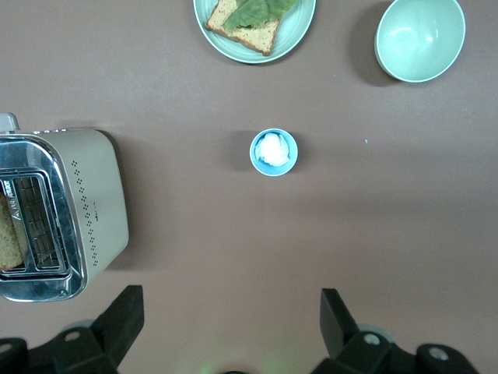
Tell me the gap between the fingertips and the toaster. Roughly 358 millimetres.
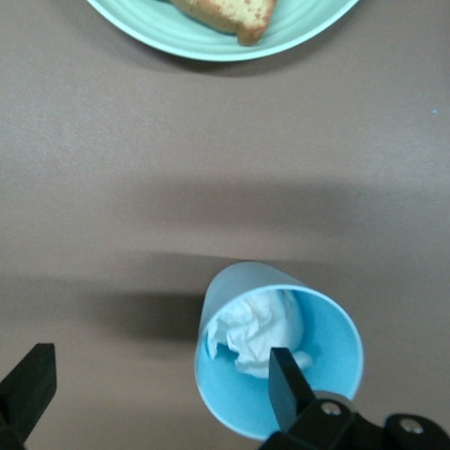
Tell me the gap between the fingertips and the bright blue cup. Roughly 51 millimetres.
